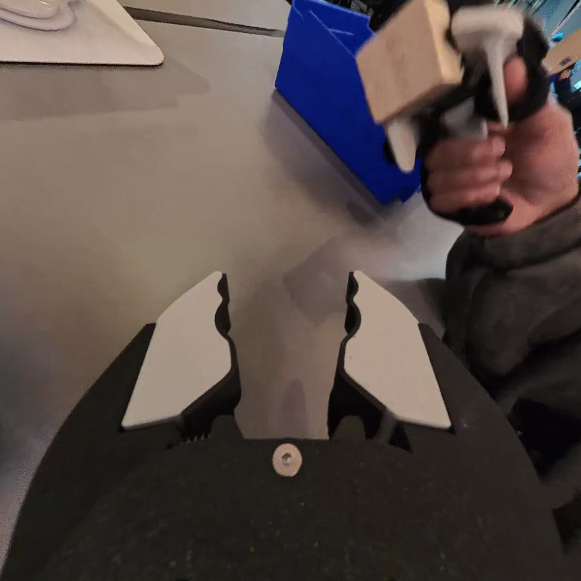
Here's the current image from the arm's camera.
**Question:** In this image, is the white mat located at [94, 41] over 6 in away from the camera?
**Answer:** yes

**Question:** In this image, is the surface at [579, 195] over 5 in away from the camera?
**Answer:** yes

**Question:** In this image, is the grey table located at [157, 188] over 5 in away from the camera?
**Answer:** yes

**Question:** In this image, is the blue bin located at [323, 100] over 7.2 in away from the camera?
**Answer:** yes

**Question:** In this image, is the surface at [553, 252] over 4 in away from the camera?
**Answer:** yes

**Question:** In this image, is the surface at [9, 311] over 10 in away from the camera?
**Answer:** no

